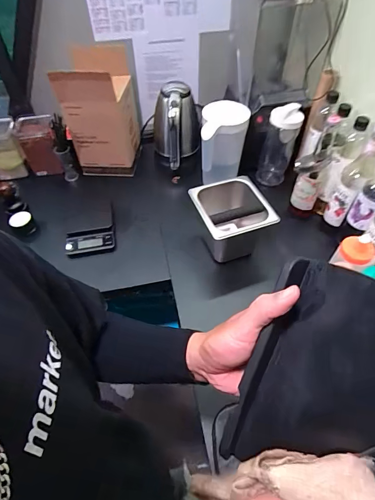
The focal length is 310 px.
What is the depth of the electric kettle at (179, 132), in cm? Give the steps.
Edges: (176, 80), (176, 172)
True size ≈ 28.0 cm
Size in the image = 172 − 80 = 92 px
Distance from the camera = focal length × true size / size in the image = 310 × 28.0 / 92 = 94.3 cm
